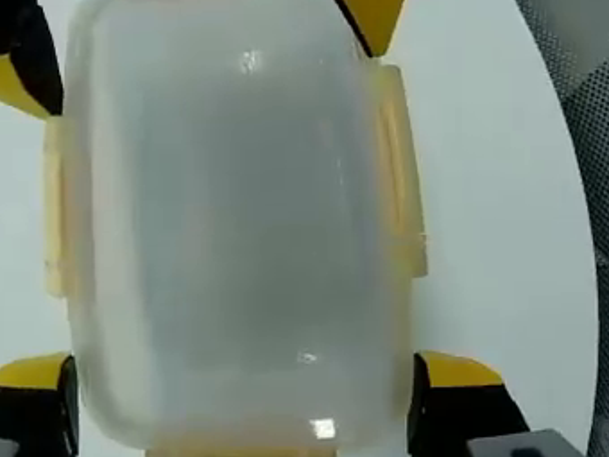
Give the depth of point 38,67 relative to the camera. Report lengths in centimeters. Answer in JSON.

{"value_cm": 8.7}

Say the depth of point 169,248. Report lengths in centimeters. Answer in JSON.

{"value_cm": 15.8}

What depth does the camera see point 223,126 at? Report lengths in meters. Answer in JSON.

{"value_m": 0.158}

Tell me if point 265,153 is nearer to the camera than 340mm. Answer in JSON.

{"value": true}

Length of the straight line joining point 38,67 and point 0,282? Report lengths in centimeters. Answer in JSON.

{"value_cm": 16.5}

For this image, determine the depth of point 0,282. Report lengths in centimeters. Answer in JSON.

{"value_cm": 17.9}

